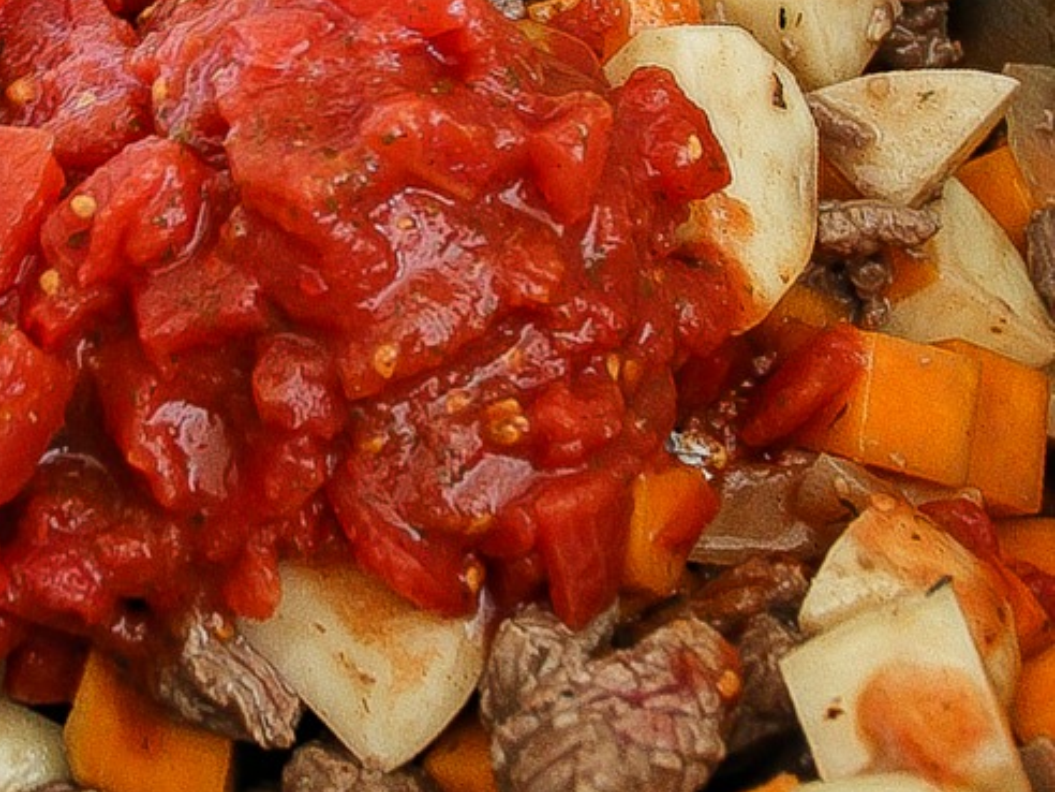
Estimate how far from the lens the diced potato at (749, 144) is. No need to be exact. About 47 cm.
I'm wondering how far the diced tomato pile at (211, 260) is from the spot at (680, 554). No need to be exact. About 8 cm.
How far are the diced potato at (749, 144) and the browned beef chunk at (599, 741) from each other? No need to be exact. About 10 cm.
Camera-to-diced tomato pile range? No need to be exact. About 43 cm.
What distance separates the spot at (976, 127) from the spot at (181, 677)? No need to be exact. About 15 cm.
